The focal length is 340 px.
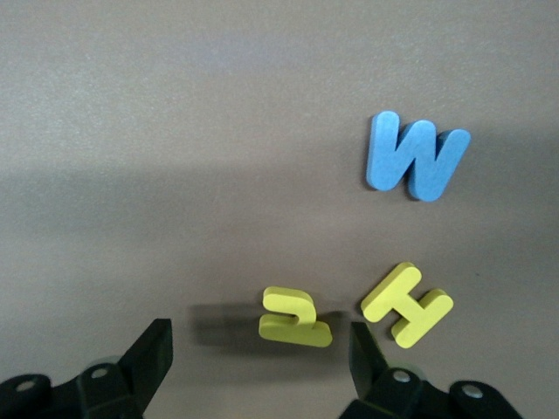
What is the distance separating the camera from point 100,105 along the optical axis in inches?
5.52

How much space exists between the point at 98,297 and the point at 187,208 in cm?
6.3

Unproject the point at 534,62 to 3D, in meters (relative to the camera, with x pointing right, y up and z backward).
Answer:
(0.101, 0.060, -0.134)

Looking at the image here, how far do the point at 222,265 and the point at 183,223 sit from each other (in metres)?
0.026

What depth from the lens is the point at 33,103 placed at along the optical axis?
0.461ft

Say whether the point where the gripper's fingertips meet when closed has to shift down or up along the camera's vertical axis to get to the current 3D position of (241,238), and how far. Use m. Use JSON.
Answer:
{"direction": "up", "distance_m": 0.051}

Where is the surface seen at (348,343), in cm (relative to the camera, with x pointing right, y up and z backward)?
(3.2, -6.3, -16.2)

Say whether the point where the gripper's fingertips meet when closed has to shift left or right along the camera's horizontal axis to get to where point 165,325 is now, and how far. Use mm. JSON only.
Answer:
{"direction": "left", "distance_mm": 42}

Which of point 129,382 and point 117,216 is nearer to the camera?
point 129,382

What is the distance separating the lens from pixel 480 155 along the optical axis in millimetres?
142

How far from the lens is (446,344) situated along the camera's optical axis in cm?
16.2

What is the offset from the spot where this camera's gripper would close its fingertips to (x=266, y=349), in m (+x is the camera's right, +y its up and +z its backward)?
(0.003, -0.004, 0.000)

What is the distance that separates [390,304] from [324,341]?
0.114 ft

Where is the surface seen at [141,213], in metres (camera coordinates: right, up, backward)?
(-0.062, 0.000, -0.150)

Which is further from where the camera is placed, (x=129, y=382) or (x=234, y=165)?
(x=234, y=165)

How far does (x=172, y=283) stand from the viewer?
157 millimetres

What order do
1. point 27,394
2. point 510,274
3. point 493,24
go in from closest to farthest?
point 27,394 → point 493,24 → point 510,274

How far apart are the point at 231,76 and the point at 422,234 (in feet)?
0.349

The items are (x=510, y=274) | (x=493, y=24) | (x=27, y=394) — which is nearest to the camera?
(x=27, y=394)

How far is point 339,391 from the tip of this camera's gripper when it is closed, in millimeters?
47

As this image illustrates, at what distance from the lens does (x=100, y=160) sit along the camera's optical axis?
0.476 feet

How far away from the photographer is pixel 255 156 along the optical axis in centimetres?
14.4

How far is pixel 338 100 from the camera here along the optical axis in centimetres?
13.8

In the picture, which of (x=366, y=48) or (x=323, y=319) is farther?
(x=323, y=319)

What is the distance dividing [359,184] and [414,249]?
3.9cm

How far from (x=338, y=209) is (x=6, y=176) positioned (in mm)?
146

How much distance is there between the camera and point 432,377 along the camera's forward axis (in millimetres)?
166
